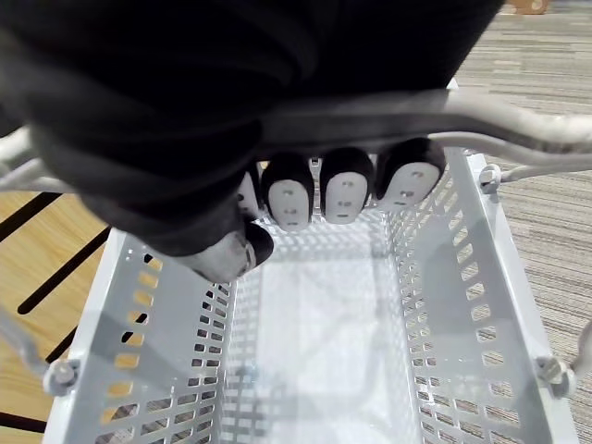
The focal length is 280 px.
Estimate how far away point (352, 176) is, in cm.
7.5
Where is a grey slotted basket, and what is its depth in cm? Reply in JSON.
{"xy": [385, 327], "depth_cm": 31.8}
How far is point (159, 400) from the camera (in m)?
0.20
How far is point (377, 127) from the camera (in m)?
0.07
